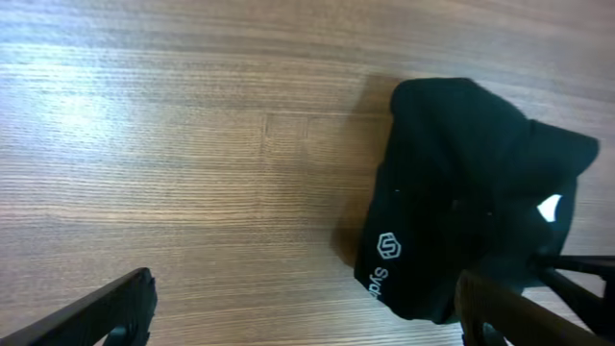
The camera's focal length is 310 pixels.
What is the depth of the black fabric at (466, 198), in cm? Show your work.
True size ≈ 20.4 cm
Edge pixels: (423, 318), (503, 100)
Size in the image = √((503 − 423)² + (318 − 100)²) = 232 px
Distance from the camera = focal length × true size / size in the image = 310 × 20.4 / 232 = 27.3 cm
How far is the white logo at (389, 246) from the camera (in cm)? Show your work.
True size ≈ 2.3 cm
Edge pixels: (389, 233), (389, 259)
Size in the image = 259 − 233 = 26 px
Distance from the camera = focal length × true size / size in the image = 310 × 2.3 / 26 = 27.4 cm
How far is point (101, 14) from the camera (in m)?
0.23
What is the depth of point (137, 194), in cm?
25.4
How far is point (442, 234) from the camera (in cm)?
26.7
